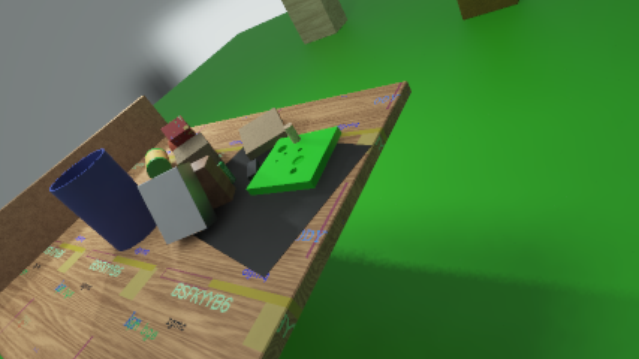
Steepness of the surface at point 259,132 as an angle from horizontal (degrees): 10
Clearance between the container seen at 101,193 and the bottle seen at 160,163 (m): 0.114
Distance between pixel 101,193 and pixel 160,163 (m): 0.255
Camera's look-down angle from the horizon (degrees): 32
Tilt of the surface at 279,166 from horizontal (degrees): 0
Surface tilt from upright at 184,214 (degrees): 24
